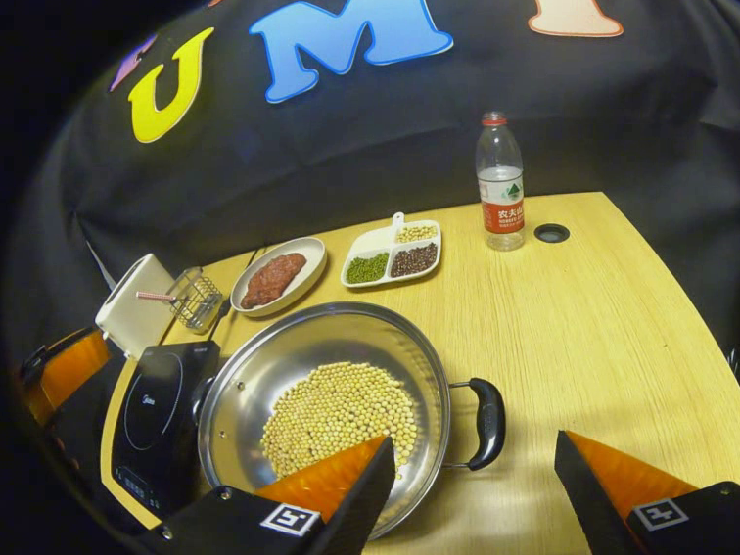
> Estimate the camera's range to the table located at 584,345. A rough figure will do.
Maybe 0.25 meters.
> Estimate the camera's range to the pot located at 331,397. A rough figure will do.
Maybe 0.31 meters.
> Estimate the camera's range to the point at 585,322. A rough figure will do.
Maybe 0.27 meters.
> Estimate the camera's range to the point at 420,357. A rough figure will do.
Maybe 0.26 meters.
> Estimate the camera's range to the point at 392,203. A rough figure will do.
Maybe 0.60 meters.
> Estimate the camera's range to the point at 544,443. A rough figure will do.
Maybe 0.19 meters.
